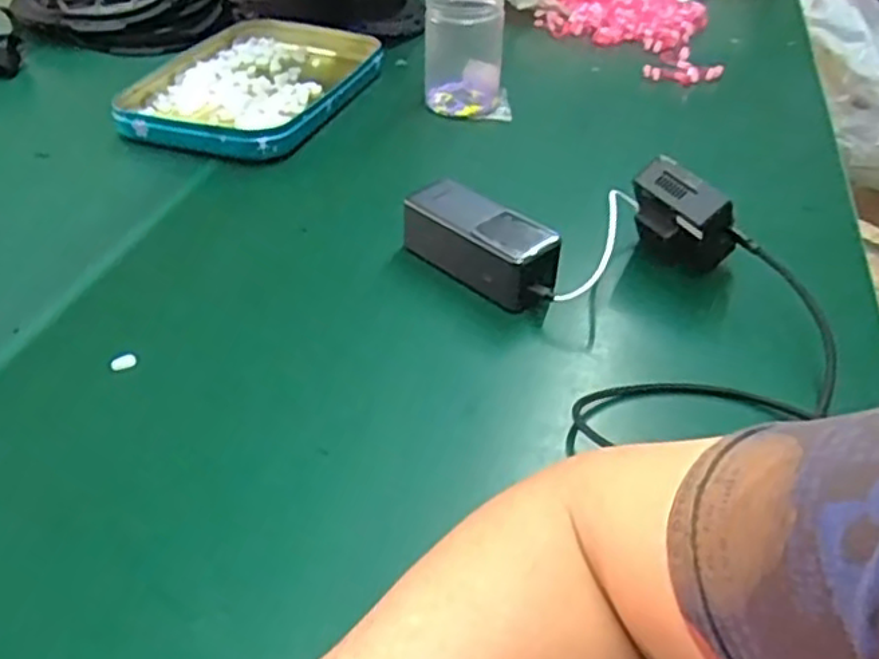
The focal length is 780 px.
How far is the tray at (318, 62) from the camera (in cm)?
92.7
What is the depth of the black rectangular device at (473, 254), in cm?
63.6
